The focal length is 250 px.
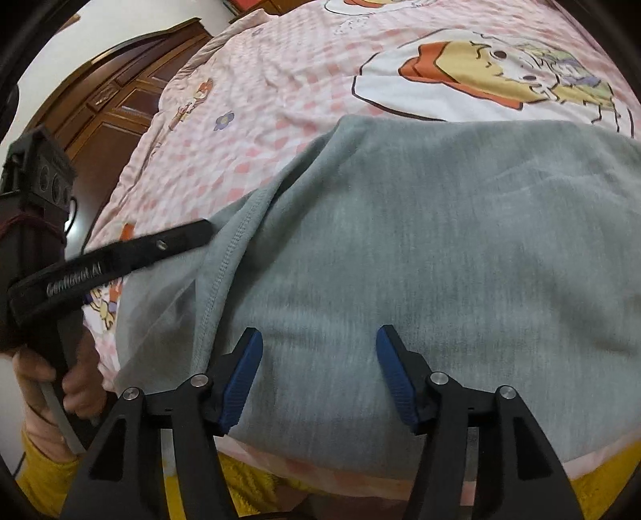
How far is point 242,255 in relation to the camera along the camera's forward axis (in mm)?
140

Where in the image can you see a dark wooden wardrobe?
(120, 104)

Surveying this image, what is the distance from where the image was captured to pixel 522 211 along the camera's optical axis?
0.084 m

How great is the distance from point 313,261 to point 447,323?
74mm

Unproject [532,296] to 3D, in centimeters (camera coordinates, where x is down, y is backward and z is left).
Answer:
(1.2, -7.8, -9.3)

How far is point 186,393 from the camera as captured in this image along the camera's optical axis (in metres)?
0.065

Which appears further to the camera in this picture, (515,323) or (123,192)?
(123,192)

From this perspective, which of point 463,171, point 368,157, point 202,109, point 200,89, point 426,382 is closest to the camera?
point 426,382

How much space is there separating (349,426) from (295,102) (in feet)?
1.099

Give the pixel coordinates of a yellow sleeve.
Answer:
(44, 480)

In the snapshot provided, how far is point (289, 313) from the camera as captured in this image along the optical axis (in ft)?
0.427

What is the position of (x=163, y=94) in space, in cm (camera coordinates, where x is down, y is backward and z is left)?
(-73.7, -67.9, 66.0)

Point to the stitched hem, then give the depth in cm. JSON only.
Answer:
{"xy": [224, 260], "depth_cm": 13.9}

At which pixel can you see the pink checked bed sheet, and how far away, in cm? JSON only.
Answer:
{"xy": [281, 80], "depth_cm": 32.5}

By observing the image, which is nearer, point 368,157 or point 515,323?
point 515,323

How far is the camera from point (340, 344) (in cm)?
11.4

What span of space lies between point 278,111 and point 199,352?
10.56 inches

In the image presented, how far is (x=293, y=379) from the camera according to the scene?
0.386 feet

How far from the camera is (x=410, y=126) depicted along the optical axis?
0.401 ft

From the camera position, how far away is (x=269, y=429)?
113 mm

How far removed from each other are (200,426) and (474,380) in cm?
10.3
